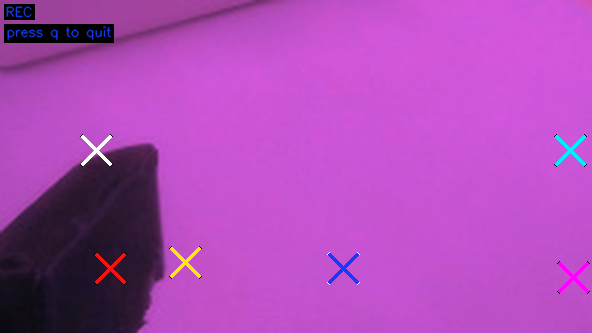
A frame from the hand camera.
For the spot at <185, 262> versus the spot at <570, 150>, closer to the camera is the spot at <185, 262>.
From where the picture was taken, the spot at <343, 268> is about 25 centimeters away.
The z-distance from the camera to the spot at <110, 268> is 8 centimeters.
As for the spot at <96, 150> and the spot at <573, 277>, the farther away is the spot at <96, 150>.
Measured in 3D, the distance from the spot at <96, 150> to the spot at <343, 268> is 14 centimeters.
